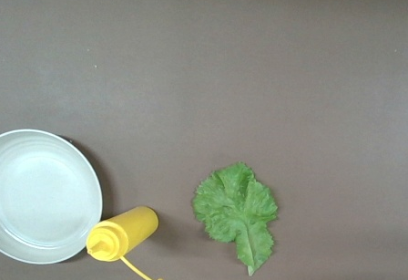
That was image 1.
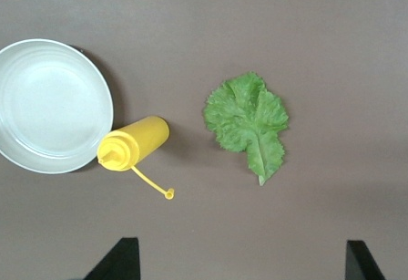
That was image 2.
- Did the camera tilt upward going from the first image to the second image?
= no
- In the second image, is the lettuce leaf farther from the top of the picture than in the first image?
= no
